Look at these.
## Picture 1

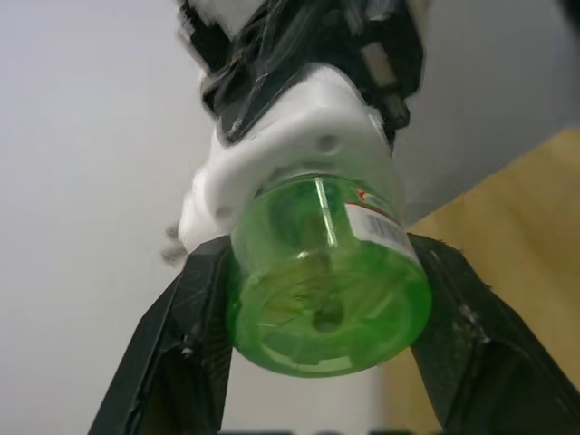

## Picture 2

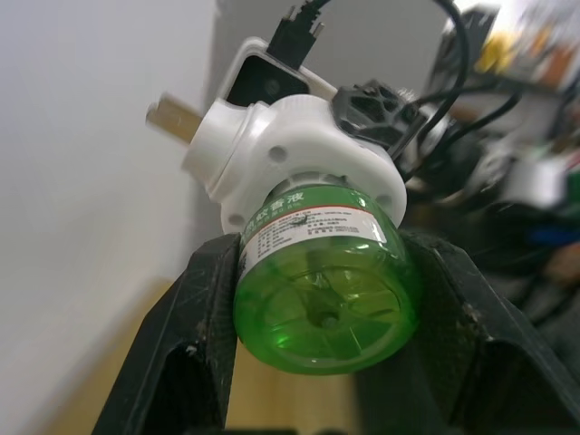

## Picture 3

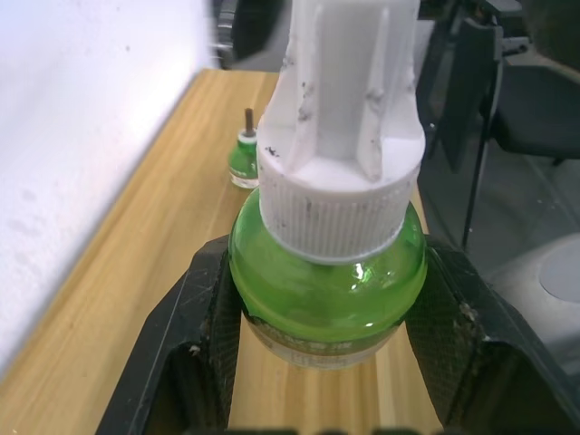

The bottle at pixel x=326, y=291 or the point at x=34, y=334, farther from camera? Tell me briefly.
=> The point at x=34, y=334, I'd say.
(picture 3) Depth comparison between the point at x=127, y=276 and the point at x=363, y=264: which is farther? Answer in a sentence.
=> The point at x=127, y=276 lies farther out.
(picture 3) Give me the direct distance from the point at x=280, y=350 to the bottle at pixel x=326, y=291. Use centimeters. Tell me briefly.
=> roughly 2.1 cm
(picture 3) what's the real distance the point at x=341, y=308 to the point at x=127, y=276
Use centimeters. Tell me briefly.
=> roughly 26.3 cm
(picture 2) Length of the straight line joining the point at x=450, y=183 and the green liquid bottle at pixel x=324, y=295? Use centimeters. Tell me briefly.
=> Roughly 25.3 cm.
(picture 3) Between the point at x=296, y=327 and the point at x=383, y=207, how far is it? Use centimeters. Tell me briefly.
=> Roughly 2.8 cm.
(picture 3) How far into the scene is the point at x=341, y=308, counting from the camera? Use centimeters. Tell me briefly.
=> About 6.4 cm.
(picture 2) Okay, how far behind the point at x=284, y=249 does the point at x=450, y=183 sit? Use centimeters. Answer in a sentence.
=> The point at x=450, y=183 is farther by 22.0 cm.
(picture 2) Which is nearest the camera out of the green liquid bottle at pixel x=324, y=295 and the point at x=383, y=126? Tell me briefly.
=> the green liquid bottle at pixel x=324, y=295
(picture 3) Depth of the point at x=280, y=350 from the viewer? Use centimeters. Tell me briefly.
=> 7.5 cm.
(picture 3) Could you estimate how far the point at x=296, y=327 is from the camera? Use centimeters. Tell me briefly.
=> Looks like 6.6 cm.
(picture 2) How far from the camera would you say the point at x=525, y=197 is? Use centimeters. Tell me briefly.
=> 26.9 cm from the camera.
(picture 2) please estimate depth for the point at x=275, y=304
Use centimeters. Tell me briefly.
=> Close to 7.5 cm.
